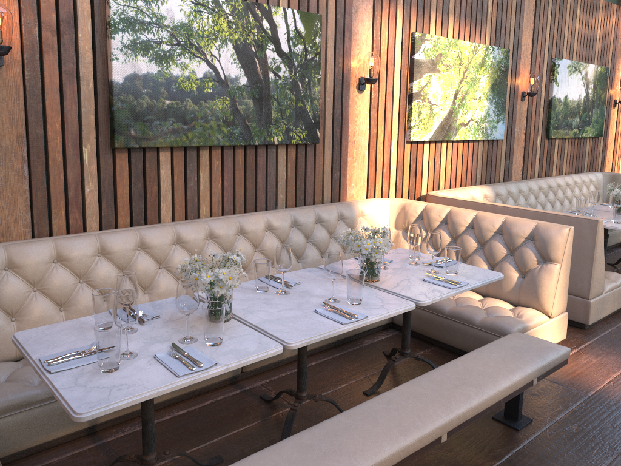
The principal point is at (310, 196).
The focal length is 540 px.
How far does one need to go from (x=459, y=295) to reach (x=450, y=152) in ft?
6.78

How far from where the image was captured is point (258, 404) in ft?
9.62

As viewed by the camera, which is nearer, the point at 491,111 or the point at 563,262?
the point at 563,262

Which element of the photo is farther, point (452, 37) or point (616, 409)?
point (452, 37)

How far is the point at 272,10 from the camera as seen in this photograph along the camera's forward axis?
3843mm

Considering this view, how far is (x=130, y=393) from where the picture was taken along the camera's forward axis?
1721mm

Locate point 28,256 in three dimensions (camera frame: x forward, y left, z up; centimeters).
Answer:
(286, 150, -32)

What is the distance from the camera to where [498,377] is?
96.6 inches

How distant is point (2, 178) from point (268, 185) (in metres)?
1.79

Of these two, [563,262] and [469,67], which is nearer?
[563,262]

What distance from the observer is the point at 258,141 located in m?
3.90

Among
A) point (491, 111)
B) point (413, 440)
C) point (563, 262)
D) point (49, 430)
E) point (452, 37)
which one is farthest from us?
point (491, 111)

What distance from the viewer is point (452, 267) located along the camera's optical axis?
3.07 m

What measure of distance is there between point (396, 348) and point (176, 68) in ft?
7.39

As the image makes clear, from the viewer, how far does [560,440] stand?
8.72ft

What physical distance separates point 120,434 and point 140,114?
71.3 inches

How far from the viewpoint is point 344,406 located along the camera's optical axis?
292 centimetres

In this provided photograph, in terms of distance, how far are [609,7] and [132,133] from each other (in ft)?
23.5

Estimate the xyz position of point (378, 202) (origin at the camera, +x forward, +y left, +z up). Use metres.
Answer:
(4.67, -0.59, -0.05)

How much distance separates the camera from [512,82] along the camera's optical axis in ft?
20.2

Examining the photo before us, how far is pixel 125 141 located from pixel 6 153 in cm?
64

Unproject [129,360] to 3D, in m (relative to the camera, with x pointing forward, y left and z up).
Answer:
(1.95, 0.66, -0.59)

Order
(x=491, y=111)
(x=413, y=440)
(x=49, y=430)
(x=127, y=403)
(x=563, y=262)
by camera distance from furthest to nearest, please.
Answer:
(x=491, y=111)
(x=563, y=262)
(x=49, y=430)
(x=413, y=440)
(x=127, y=403)
